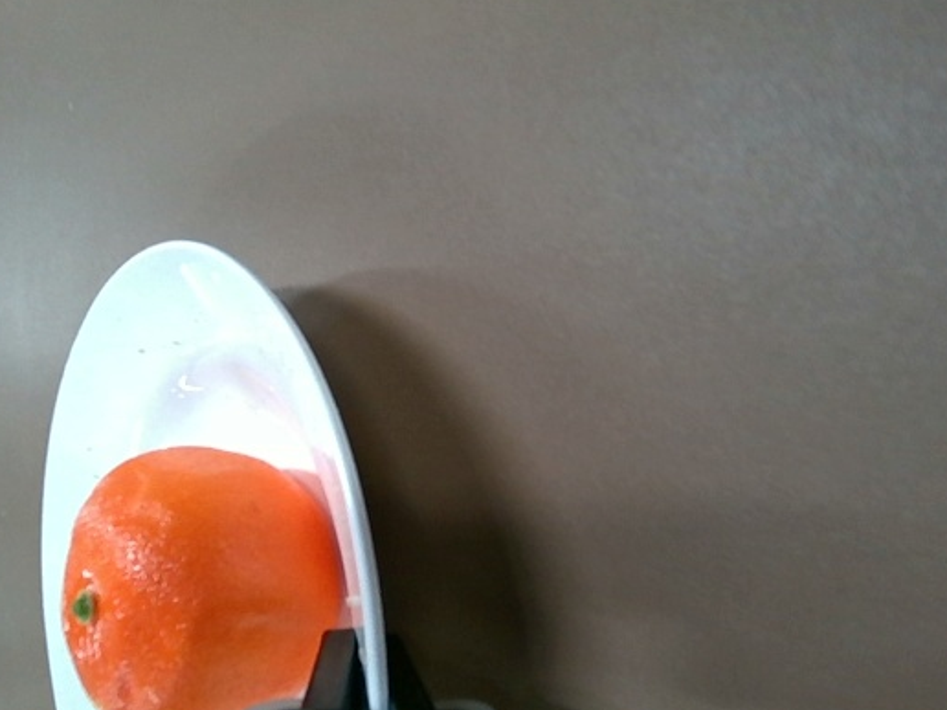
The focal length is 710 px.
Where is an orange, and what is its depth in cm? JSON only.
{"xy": [202, 589], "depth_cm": 15.3}
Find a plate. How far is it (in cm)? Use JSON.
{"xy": [189, 355], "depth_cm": 22.9}
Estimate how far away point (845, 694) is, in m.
0.112
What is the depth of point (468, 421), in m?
0.168
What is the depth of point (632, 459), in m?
0.138
